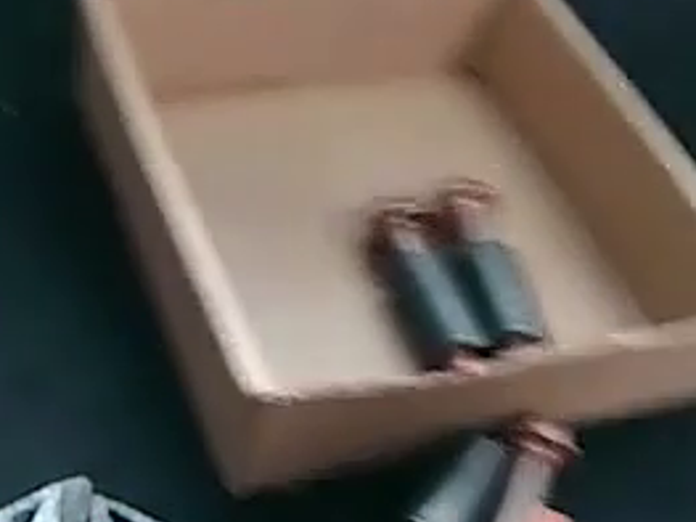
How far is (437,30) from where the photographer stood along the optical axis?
1.262 feet

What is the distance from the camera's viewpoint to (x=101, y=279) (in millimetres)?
306

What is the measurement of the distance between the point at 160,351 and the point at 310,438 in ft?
0.17

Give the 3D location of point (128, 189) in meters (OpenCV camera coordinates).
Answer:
(-0.057, -0.019, 0.312)

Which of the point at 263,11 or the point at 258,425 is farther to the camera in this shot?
the point at 263,11

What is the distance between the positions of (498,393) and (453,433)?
0.01 meters

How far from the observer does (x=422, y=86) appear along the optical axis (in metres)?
0.39

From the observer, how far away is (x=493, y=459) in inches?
11.22

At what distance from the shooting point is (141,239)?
30.6cm

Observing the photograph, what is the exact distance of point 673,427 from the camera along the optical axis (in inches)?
13.03

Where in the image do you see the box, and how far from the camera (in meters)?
(472, 401), 0.284 meters

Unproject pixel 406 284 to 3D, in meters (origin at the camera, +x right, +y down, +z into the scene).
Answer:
(0.015, 0.006, 0.324)

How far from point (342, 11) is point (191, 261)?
0.12 metres

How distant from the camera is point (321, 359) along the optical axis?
0.30m

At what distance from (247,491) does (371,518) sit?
30 millimetres

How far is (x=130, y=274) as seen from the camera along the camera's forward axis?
310 mm
